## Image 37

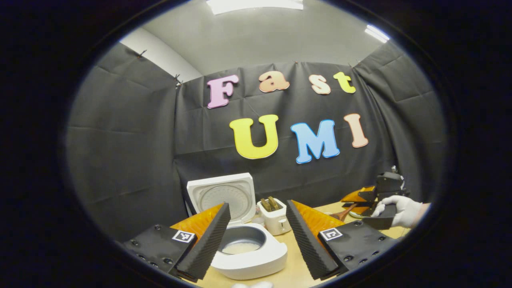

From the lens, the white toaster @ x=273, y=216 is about 53.6 centimetres away.
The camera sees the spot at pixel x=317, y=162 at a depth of 86.5 centimetres.
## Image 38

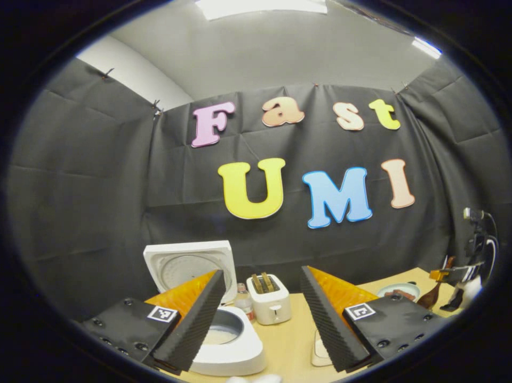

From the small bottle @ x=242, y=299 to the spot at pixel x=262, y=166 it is 74.8 centimetres.
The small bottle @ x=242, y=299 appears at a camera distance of 56.6 centimetres.
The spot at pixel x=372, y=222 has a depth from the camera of 75.8 centimetres.
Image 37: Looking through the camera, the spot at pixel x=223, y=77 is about 102.5 centimetres away.
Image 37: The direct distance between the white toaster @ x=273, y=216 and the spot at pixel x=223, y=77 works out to 127.9 centimetres.
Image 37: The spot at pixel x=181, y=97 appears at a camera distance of 100.9 centimetres.
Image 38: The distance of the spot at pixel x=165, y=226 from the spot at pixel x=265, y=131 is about 87.6 centimetres.
